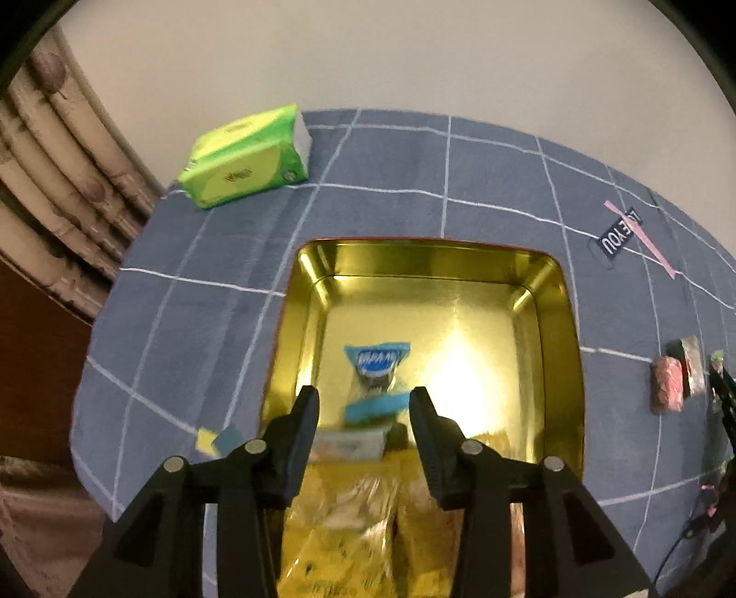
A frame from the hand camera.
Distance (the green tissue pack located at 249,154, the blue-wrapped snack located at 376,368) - 0.229 meters
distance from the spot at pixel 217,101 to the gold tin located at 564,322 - 0.572 meters
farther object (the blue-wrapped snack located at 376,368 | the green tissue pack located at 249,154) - The green tissue pack
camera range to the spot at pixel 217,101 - 0.335 meters
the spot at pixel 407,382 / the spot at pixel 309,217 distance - 0.171 meters
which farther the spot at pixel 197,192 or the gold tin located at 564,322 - The spot at pixel 197,192
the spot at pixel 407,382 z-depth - 0.182 meters
